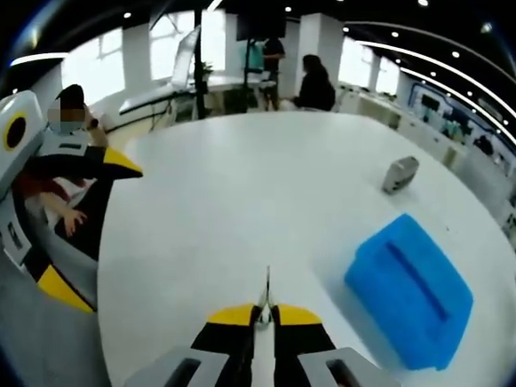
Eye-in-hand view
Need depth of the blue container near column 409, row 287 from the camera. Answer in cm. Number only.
15.9
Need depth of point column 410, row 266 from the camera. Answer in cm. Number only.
17.9
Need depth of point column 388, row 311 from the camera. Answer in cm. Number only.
11.9
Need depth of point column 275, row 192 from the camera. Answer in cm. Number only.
29.4
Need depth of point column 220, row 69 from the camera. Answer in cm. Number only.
342.5
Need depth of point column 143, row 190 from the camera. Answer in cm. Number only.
29.2
